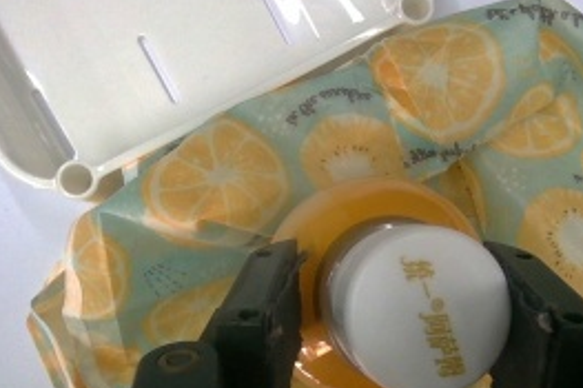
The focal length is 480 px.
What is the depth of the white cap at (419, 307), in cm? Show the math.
Real size ≈ 3.2 cm
Endpoints: (359, 368), (481, 246)
Size in the image = √((481 − 359)² + (368 − 246)²) = 173 px
Depth = focal length × real size ÷ size in the image = 480 × 3.2 ÷ 173 = 8.9 cm
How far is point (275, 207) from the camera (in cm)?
16.7
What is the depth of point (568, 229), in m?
0.190
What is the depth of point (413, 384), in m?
0.086
